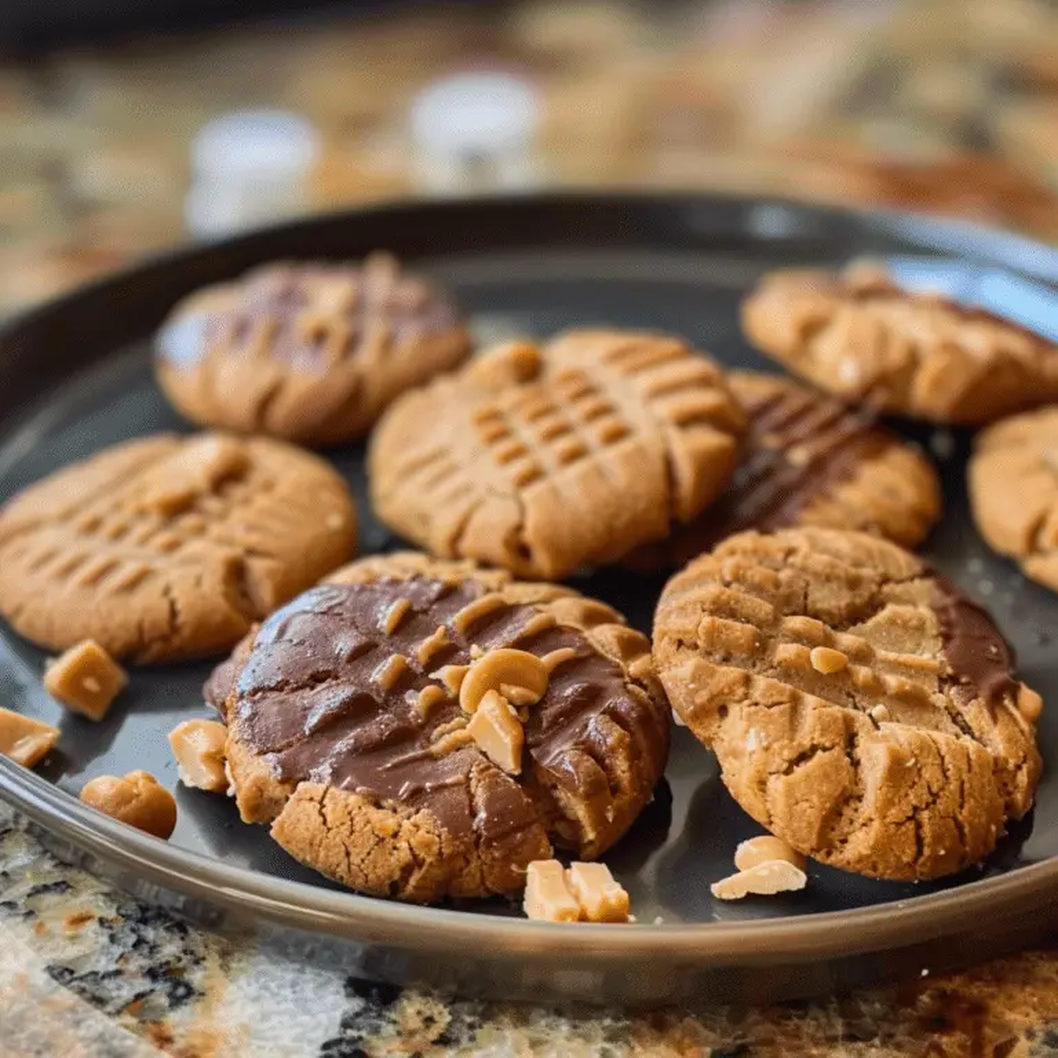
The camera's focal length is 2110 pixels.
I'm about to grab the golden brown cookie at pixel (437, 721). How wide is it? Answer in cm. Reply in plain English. For the golden brown cookie at pixel (437, 721), the width is 6.4 centimetres.
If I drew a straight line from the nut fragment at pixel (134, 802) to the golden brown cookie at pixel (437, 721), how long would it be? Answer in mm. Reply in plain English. The estimated distance from the golden brown cookie at pixel (437, 721) to the nut fragment at pixel (134, 802) is 47 millimetres.
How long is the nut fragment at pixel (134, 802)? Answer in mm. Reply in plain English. From one end to the other, the nut fragment at pixel (134, 802) is roughly 14 millimetres.
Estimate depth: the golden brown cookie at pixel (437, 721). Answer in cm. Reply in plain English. Relative to the camera, the golden brown cookie at pixel (437, 721) sits at a depth of 31.0 centimetres.
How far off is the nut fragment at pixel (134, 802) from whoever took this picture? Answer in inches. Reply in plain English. Relative to the camera, the nut fragment at pixel (134, 802) sits at a depth of 12.3 inches.
